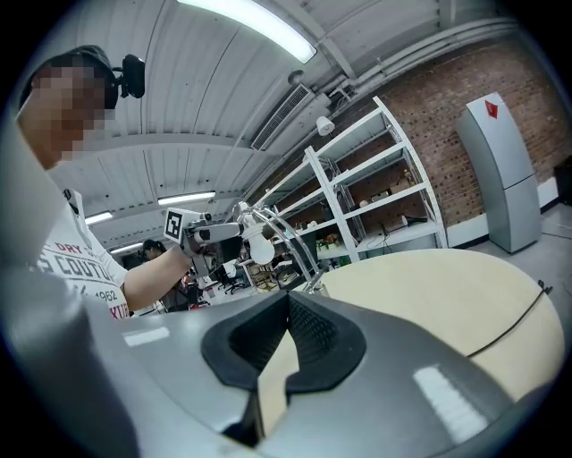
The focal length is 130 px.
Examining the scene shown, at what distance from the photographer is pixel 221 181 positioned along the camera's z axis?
9.862 feet

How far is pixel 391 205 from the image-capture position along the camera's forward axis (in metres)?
1.566

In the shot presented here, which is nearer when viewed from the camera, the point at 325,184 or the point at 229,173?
the point at 325,184

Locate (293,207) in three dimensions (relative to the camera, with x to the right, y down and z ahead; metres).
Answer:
(0.058, -0.271, 1.921)

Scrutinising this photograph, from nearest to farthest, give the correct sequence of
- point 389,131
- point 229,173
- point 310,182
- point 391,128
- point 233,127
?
point 391,128 < point 389,131 < point 233,127 < point 310,182 < point 229,173

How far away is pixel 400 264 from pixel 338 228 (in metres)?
1.701

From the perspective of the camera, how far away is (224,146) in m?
1.752

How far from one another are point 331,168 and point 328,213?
2.605ft

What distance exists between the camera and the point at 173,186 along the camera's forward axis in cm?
226.2

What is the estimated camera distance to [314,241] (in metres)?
1.550

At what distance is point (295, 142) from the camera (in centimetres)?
218.3

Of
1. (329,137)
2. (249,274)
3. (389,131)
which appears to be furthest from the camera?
(249,274)

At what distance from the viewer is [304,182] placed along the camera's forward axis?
7.835 ft

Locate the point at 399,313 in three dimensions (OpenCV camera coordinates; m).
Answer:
(0.317, 0.254, 0.285)

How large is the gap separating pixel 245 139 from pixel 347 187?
1.873 meters

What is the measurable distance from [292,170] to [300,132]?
0.762 m

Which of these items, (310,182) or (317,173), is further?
(310,182)

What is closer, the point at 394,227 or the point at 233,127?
the point at 394,227

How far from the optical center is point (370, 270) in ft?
2.030

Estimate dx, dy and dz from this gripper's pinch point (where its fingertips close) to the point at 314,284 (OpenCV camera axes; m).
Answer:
(0.043, 0.031, 0.079)

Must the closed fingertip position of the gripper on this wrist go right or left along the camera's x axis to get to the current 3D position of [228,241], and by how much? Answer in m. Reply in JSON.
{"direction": "left", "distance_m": 0.129}

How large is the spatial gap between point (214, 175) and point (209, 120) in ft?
4.704

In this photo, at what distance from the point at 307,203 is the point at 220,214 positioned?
4072 millimetres

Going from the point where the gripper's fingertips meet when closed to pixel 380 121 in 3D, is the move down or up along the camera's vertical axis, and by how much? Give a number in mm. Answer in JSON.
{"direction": "up", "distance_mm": 1225}

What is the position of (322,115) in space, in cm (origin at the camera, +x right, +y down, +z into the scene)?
(49.1, -165.8, 167.1)

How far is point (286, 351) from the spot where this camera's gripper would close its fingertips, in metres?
0.393

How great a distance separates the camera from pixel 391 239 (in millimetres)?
1179
